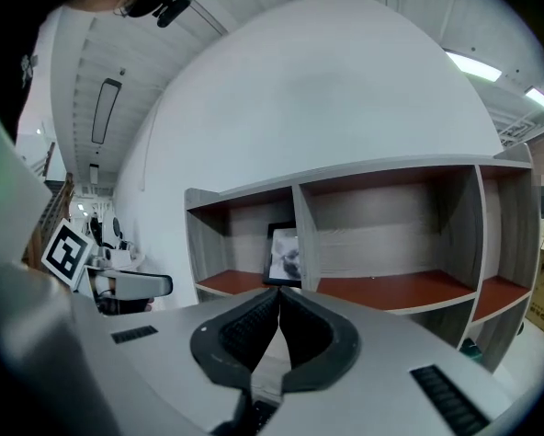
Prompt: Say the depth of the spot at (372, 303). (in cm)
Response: ~17.6 cm

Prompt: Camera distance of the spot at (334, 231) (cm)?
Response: ~30.5 cm

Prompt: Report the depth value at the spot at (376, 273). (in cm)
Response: ~25.7 cm

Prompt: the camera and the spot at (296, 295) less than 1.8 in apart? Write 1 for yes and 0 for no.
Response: 0

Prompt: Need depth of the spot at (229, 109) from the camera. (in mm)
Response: ~472 mm

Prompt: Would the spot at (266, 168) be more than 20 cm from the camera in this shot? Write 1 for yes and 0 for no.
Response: 1

